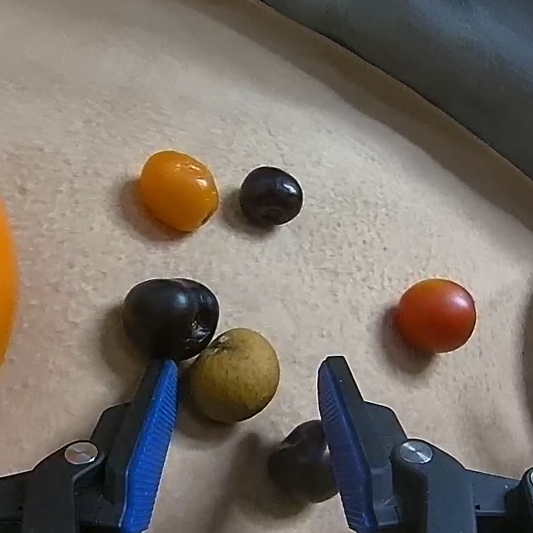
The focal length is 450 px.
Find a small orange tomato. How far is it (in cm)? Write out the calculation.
Position in the image: (178, 189)
Edge pixels: (141, 168), (214, 212)
Size in pixels = √((214 − 141)² + (212 − 168)²) = 85 px
Real size ≈ 2.8 cm
Depth = focal length × real size / size in pixels = 450 × 2.8 / 85 = 14.8 cm
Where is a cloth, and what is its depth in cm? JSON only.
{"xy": [66, 49], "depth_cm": 16.8}
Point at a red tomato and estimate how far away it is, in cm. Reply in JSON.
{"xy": [436, 317], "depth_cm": 15.8}
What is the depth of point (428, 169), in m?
0.243
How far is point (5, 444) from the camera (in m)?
0.093
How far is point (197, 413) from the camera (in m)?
0.122
